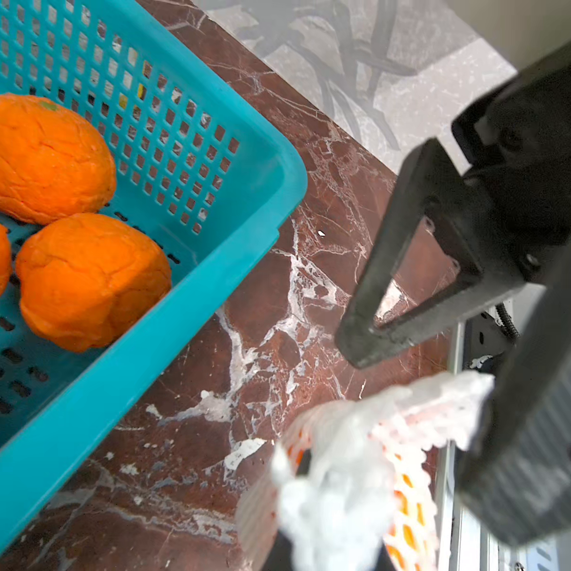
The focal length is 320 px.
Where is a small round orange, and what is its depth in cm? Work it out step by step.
Location: (29, 157)
Endpoints: (9, 215), (61, 107)
Span in pixels = √((61 − 9)² + (215 − 107)²) = 120 px
Actual span ≈ 6.1 cm
Depth = focal length × actual span ÷ span in pixels = 320 × 6.1 ÷ 120 = 16.3 cm
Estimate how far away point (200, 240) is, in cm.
23.6
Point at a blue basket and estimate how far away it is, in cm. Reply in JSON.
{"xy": [134, 102], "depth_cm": 20.0}
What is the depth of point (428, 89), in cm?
46.2
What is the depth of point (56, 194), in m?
0.17
